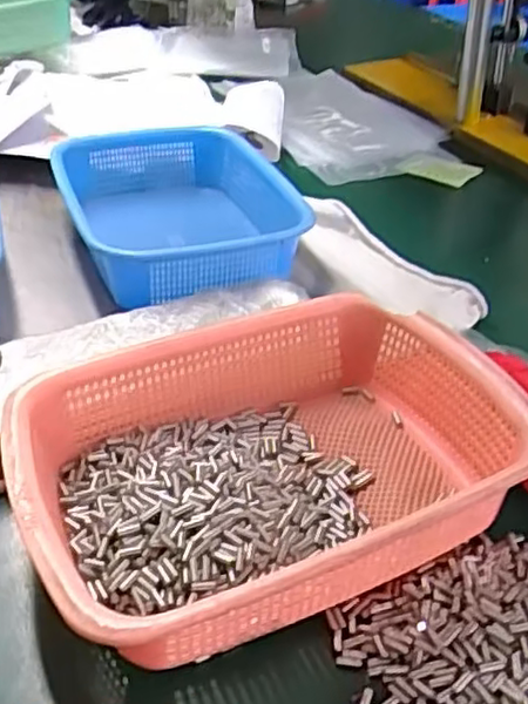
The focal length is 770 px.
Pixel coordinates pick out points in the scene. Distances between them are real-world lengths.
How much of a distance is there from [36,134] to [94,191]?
0.112 meters

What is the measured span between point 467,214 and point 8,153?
21.34 inches

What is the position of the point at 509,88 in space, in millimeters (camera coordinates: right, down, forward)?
(339, -363, 1058)

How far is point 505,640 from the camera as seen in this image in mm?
398

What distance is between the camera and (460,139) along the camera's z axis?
1.053 meters

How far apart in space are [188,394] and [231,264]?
6.45 inches

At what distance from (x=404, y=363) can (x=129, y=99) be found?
75.1cm

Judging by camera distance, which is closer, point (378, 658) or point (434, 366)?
point (378, 658)

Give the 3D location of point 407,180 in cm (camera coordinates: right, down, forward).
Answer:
(17.7, -21.2, 94.5)

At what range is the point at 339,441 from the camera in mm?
538

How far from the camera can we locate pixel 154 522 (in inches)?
17.15

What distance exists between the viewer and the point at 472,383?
50.4 cm

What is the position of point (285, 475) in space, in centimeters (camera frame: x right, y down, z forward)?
(1.4, 8.1, 49.8)

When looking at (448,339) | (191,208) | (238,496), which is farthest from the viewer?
(191,208)

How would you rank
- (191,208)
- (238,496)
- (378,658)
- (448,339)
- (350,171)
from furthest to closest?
(350,171) > (191,208) > (448,339) > (238,496) > (378,658)

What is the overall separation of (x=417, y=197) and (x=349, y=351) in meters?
0.434

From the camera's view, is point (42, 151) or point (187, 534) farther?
point (42, 151)

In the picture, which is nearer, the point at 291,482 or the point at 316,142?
the point at 291,482

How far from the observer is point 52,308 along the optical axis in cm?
68.6

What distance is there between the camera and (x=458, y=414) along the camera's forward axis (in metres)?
0.519

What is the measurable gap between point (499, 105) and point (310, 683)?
89.8cm

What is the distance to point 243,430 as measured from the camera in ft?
1.788

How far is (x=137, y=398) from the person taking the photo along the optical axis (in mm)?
524
